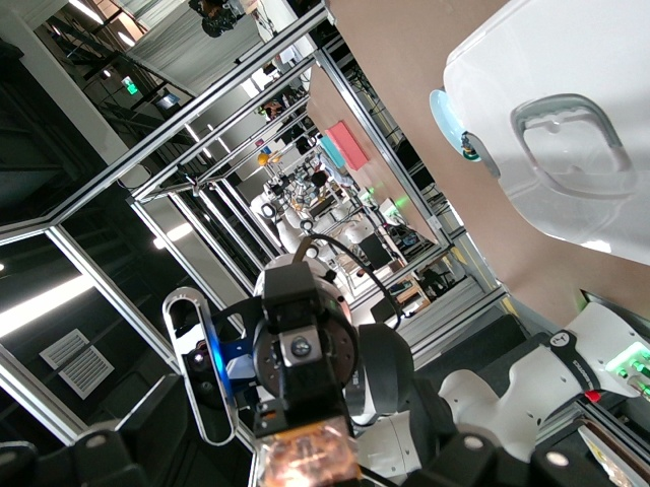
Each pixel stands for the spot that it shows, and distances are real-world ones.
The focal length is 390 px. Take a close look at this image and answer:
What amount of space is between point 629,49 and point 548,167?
0.513ft

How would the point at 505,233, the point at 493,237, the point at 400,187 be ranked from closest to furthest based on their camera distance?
the point at 505,233, the point at 493,237, the point at 400,187

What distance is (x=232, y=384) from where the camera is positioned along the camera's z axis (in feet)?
0.907

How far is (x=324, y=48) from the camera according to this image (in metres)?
1.896

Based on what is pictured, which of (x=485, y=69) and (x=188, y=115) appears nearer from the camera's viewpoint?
(x=485, y=69)

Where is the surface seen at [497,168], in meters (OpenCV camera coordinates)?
(0.198, -0.089, 0.458)

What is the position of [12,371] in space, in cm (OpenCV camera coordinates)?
(-72.5, 29.2, 89.6)

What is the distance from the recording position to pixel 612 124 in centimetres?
25.6

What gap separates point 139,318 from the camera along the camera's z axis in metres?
1.418

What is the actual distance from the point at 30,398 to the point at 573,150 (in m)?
1.144

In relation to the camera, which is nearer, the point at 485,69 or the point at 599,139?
the point at 599,139

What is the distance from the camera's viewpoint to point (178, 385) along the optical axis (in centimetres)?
14.1

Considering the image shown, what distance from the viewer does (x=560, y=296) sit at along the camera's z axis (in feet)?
3.298

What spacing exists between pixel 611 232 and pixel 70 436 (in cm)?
113.0

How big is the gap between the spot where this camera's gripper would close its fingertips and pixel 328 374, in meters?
0.052

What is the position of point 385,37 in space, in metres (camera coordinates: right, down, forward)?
(0.141, -0.509, 0.953)

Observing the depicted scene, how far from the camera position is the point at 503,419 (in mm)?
708

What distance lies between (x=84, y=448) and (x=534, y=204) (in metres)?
0.450

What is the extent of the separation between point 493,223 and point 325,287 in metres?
0.931

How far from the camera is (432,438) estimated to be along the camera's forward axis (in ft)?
0.384

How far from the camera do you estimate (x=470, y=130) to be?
45.7 cm

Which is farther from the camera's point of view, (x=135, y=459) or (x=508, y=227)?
(x=508, y=227)

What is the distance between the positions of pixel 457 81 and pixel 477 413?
24.32 inches

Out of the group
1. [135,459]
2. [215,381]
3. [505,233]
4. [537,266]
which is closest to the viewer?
[135,459]

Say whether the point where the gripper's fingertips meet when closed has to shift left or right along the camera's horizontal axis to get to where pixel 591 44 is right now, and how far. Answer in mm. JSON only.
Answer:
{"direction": "right", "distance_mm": 169}

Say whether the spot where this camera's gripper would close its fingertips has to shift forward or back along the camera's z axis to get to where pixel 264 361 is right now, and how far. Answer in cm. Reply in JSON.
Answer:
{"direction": "forward", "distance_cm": 8.3}

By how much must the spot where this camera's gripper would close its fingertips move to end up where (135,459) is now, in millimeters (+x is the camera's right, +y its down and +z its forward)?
(-44, 1, -53)
